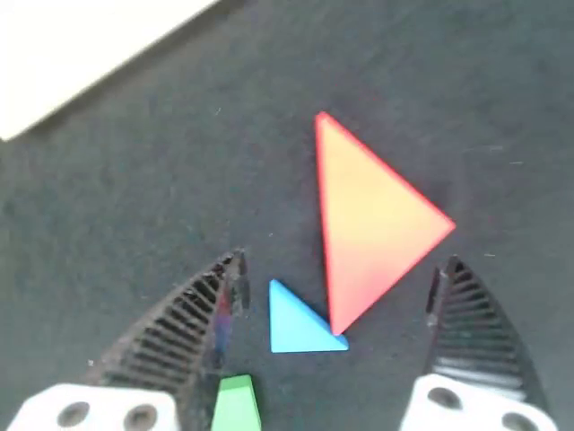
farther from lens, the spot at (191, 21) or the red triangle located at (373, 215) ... red triangle located at (373, 215)
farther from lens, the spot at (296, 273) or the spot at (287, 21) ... spot at (296, 273)
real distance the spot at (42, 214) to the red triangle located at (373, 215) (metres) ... 0.13
